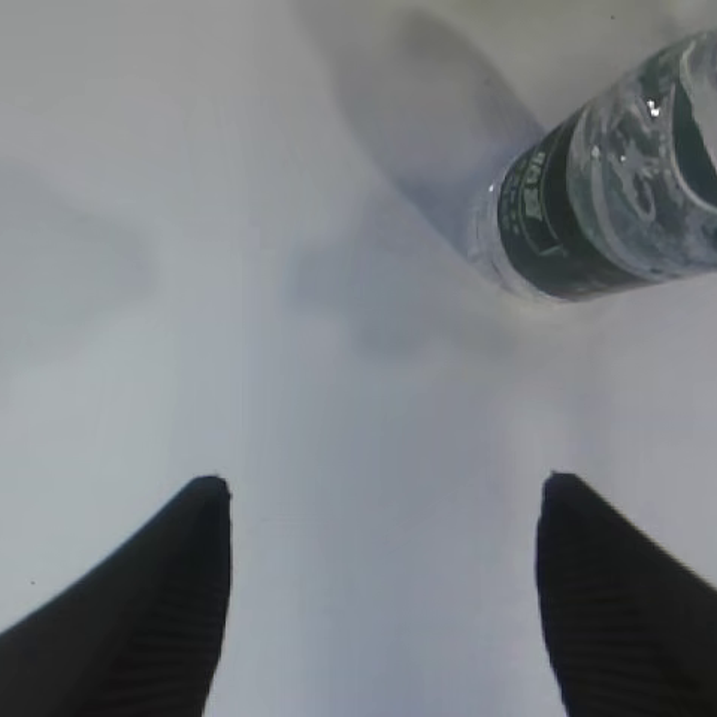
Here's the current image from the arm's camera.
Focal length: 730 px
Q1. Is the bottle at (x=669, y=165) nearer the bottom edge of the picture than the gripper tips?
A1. No.

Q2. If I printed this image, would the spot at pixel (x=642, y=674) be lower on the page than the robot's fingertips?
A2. Yes.

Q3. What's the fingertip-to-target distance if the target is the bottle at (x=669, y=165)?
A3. The bottle at (x=669, y=165) is 0.110 m away.

